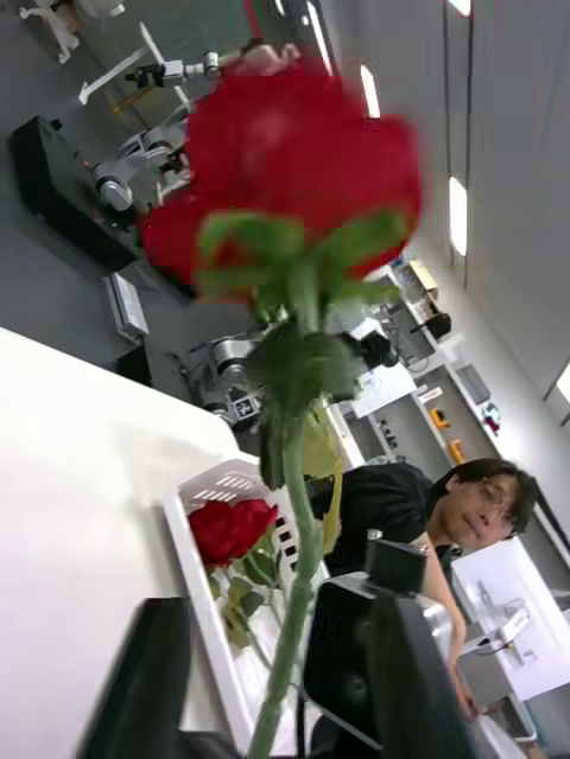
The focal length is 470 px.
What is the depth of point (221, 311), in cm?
494.0
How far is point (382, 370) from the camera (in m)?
2.902
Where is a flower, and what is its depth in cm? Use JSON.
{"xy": [219, 534], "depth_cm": 58.6}
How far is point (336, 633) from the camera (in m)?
0.158
